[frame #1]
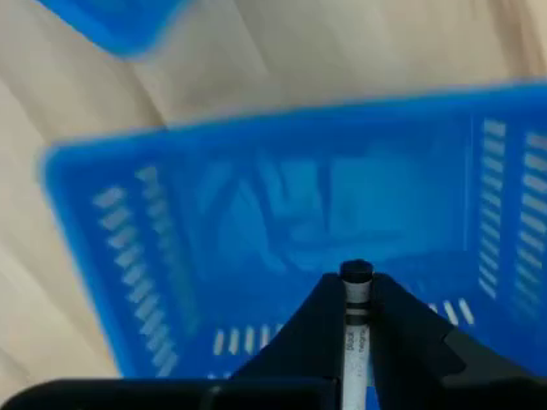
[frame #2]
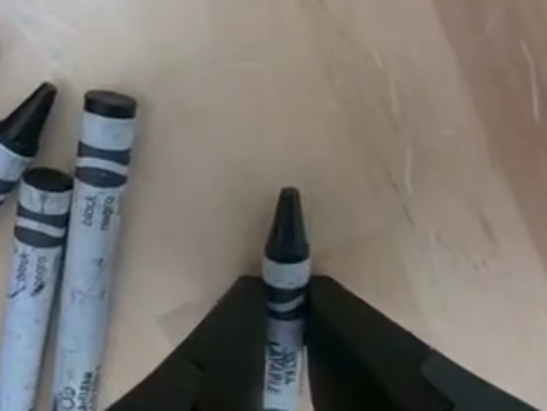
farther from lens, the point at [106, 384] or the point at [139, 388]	point at [106, 384]
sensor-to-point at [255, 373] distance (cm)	7
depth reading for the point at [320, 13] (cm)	9
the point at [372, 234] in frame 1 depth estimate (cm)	18
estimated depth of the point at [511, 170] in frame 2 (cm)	10
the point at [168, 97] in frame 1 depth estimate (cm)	17
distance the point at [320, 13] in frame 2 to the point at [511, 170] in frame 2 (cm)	4
